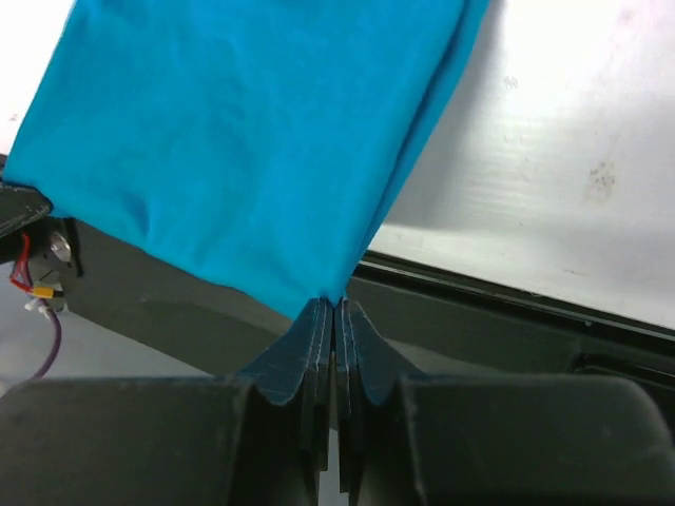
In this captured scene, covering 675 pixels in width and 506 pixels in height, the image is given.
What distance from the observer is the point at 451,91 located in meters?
0.177

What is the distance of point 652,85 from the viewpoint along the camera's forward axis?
15.7 cm

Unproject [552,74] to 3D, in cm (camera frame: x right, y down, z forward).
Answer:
(8.8, -7.5, 16.9)

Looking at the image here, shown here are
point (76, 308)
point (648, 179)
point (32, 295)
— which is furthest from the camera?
point (32, 295)

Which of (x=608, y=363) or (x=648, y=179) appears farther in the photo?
(x=608, y=363)

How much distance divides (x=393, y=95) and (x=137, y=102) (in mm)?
136

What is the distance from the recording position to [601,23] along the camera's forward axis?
156mm

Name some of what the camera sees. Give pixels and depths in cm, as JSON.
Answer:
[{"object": "black rail", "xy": [496, 306], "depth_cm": 22.2}]

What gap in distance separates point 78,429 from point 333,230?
0.529 feet

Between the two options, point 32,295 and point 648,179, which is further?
point 32,295

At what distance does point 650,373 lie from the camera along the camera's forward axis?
7.58 inches

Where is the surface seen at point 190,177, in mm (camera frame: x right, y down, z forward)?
(-76, -39, 210)

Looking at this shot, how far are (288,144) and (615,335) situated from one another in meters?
0.182

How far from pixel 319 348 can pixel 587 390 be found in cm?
6.9

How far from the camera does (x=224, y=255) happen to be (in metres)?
0.202

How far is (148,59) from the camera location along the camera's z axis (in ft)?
0.707

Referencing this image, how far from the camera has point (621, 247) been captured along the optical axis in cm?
18.3

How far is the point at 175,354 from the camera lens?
383 mm
